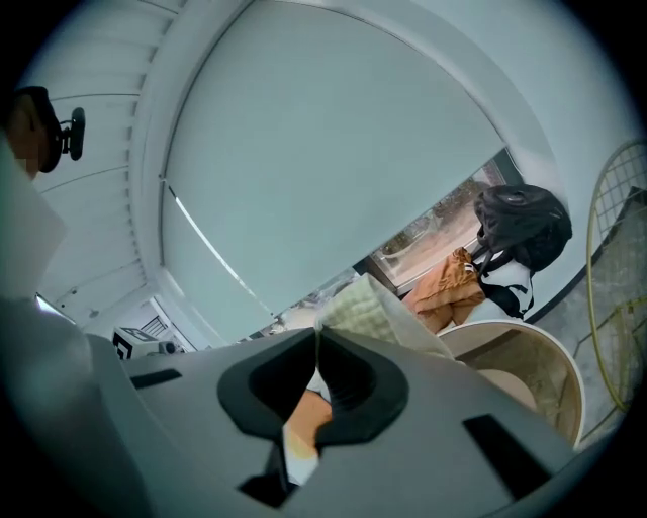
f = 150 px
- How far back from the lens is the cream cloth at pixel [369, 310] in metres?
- approximately 0.097 m
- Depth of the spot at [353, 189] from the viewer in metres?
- approximately 0.617 m
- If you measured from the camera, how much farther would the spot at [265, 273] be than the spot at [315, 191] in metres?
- approximately 0.349 m
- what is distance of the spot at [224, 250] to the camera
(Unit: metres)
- approximately 1.092 m
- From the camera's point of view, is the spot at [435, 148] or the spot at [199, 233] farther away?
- the spot at [199, 233]
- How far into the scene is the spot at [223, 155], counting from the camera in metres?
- approximately 0.750 m
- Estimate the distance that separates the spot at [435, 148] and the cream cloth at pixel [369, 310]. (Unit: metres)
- approximately 0.693 m
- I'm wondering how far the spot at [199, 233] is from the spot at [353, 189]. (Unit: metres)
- approximately 1.316 m
